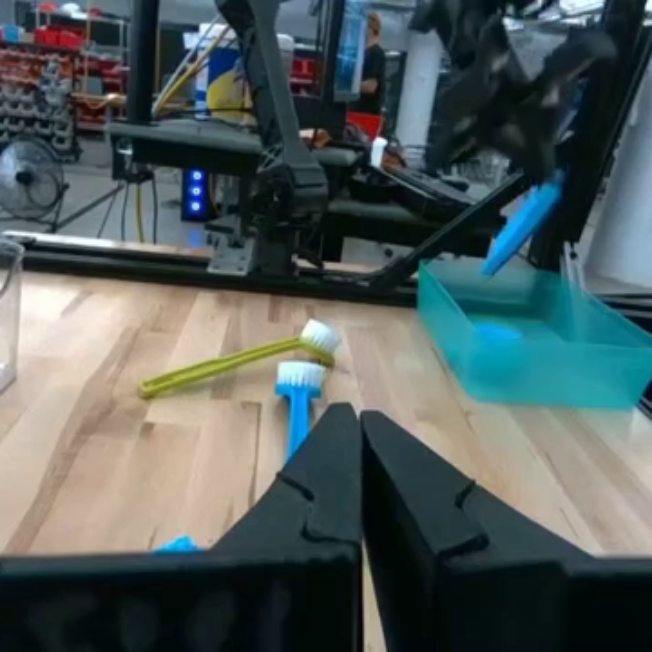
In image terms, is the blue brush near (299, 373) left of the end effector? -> Yep.
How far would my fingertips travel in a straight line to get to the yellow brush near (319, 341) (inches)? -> 17.2 in.
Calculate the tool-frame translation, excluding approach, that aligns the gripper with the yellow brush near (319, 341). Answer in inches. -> Left: 0.2 in, down: 5.5 in.
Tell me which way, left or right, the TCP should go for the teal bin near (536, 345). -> Right.
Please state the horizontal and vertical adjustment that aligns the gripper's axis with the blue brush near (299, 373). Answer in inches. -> Left: 0.8 in, down: 5.5 in.
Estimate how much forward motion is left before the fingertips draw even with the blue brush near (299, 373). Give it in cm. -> 33.5 cm.
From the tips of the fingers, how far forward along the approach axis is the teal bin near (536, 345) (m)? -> 0.385 m.
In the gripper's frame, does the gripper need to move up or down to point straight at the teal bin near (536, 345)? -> Down.
